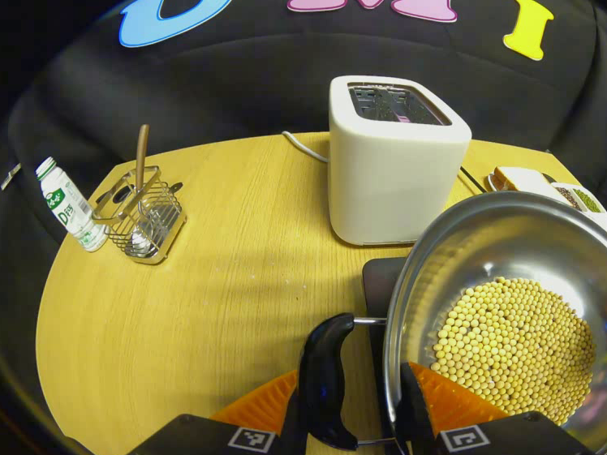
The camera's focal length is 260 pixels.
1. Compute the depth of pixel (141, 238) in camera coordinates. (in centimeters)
about 29.1 cm
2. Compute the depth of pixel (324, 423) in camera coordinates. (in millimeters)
about 90 mm
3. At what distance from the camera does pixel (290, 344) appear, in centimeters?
about 22.6 cm
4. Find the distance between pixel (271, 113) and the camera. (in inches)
about 21.5 in
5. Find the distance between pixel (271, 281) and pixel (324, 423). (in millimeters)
about 196 mm
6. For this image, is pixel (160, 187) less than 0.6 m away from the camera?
yep
